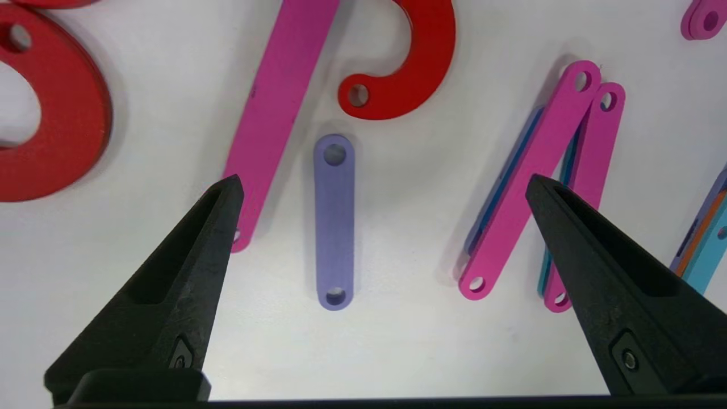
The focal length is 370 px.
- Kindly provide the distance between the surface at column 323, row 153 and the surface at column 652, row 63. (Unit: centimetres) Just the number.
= 18.2
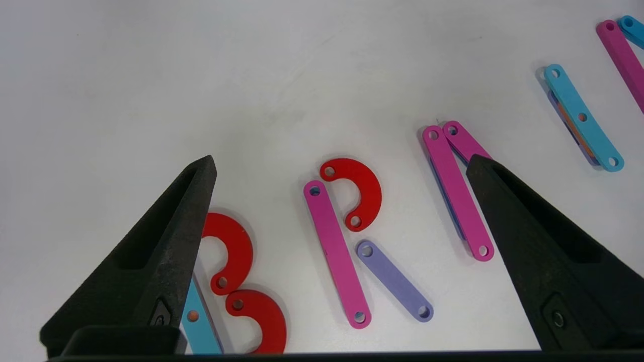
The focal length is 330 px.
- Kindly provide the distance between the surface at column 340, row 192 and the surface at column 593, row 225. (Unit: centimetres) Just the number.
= 24.5
